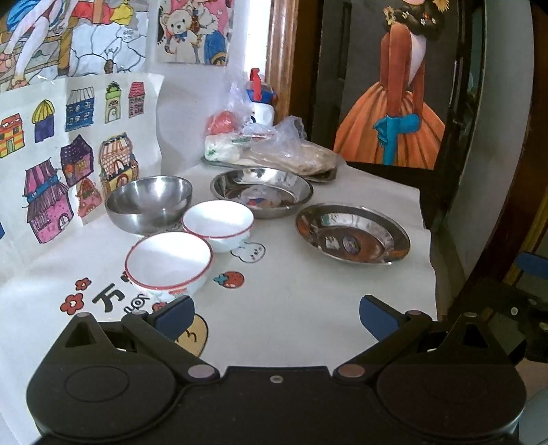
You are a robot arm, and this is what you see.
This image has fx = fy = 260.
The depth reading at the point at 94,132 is twenty-nine centimetres.
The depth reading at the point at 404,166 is one hundred four centimetres.
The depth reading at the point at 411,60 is seventy-five centimetres.
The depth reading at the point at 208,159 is fifty-three centimetres.
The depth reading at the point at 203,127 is fifty-four centimetres.
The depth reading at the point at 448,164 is one hundred ten centimetres.
